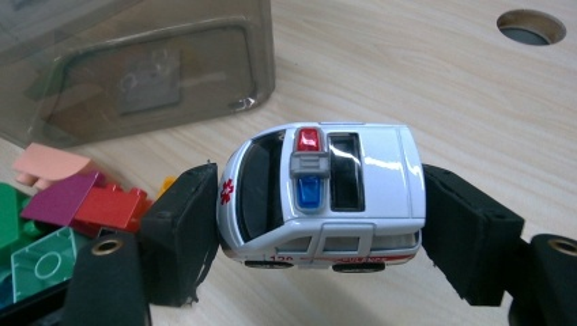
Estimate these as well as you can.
Estimate the camera's range to the small white toy ambulance at <324, 194>. A rough figure will do. Reply in plain English.
It's roughly 8 cm from the lens.
How about the small white toy ambulance at <324, 194>, does it exceed 4 cm across? (Y/N)
Y.
